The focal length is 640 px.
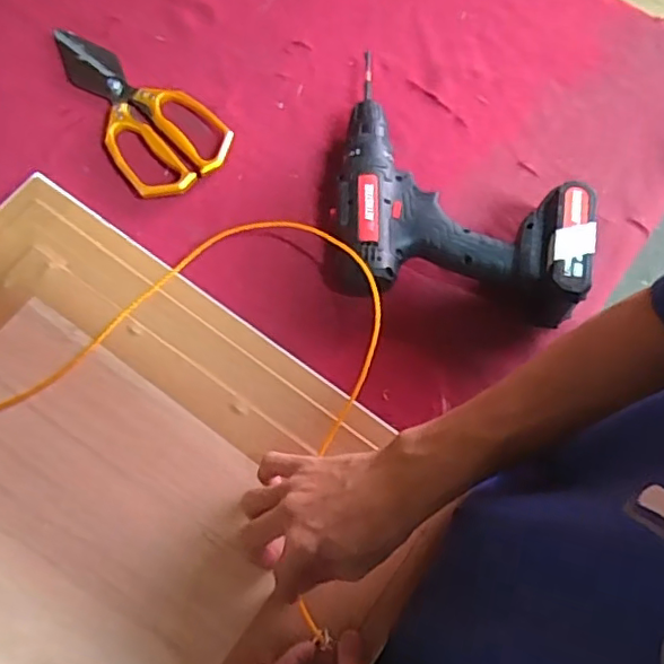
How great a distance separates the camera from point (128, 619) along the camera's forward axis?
45.0 centimetres

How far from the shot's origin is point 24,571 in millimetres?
454

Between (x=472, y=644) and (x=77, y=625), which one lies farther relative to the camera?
(x=77, y=625)

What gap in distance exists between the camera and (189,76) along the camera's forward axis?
62.1 centimetres

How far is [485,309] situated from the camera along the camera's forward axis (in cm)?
55.9

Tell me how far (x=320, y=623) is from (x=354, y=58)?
528 mm

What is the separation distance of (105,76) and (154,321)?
0.273 meters

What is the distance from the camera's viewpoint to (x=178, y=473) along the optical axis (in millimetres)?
483

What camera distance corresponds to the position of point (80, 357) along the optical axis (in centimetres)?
50.9

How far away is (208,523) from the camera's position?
472 mm

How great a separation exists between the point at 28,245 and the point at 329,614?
1.263ft

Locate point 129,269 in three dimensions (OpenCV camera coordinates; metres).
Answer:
(-0.171, -0.053, 0.538)

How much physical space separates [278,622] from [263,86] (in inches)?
18.96

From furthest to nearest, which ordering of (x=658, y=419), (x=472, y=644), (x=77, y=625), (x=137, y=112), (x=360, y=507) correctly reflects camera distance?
1. (x=137, y=112)
2. (x=77, y=625)
3. (x=360, y=507)
4. (x=472, y=644)
5. (x=658, y=419)

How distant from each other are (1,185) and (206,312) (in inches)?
10.02

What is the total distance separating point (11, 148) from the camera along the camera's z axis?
0.614 metres

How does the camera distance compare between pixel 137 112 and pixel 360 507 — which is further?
pixel 137 112

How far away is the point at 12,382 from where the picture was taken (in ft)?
1.643

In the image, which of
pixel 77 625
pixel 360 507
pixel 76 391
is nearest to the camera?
pixel 360 507

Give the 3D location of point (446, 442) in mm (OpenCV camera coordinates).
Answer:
(71, 68, 392)

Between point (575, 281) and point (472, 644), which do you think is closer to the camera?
point (472, 644)

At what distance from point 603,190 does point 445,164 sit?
14.9 cm

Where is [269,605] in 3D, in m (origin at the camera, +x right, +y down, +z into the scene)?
(-0.045, 0.199, 0.462)
